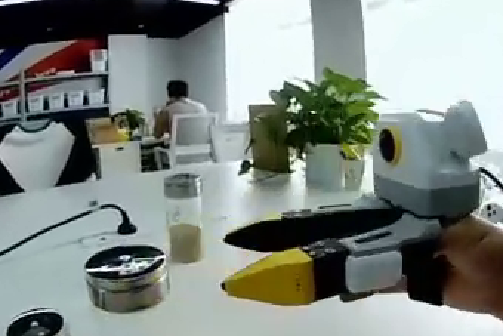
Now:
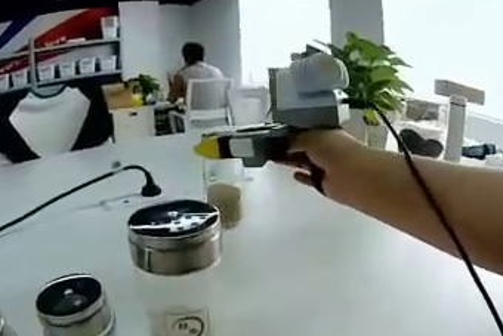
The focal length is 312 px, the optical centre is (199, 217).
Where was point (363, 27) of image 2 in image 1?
[344, 61]
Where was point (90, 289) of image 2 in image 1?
[54, 322]
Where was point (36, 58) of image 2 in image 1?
[26, 88]
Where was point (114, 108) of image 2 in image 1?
[100, 143]
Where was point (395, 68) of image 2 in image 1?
[371, 102]
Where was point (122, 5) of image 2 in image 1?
[111, 38]
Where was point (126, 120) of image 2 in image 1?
[112, 155]
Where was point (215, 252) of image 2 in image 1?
[162, 292]
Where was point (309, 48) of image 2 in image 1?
[287, 84]
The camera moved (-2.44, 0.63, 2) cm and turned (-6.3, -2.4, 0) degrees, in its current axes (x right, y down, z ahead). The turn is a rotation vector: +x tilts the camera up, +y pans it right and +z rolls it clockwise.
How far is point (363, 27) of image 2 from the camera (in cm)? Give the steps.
Match in image 1: (344, 61)
Lens distortion: too large to triangulate
Depth ≈ 211.8 cm
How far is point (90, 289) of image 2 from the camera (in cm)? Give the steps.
Match in image 1: (54, 322)
Lens distortion: too large to triangulate
Depth ≈ 17.4 cm
